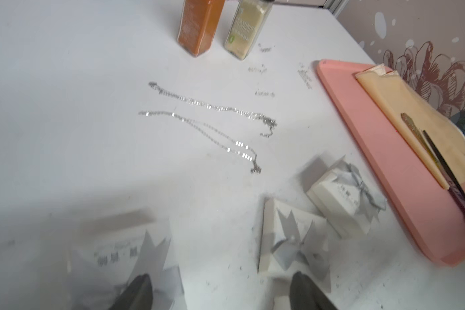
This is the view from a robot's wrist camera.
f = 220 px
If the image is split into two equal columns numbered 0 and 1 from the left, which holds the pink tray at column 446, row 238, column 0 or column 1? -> Column 1
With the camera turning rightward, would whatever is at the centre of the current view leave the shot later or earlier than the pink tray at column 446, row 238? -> Earlier
